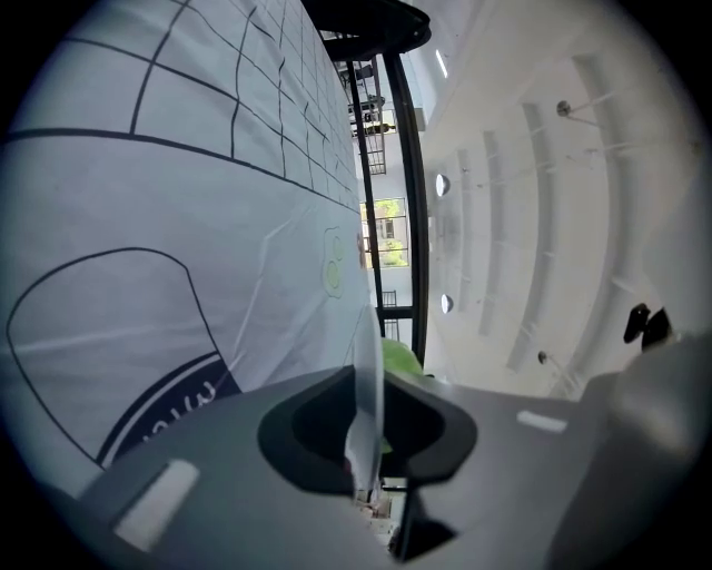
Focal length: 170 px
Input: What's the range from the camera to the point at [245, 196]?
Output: It's 10.3 cm away.
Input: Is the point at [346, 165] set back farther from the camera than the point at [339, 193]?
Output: yep
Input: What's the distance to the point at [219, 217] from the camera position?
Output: I'd estimate 8.3 cm.
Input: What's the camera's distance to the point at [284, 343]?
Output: Depth: 14.3 cm.
